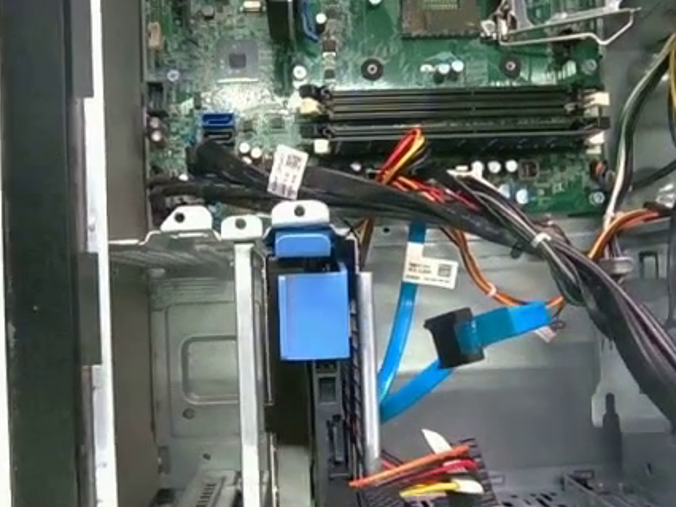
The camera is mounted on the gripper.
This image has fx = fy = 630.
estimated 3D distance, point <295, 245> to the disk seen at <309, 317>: 2 centimeters
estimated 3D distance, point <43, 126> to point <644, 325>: 23 centimeters
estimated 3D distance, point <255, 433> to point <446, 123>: 21 centimeters
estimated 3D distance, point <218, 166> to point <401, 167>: 8 centimeters
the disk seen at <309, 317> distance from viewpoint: 19 centimeters
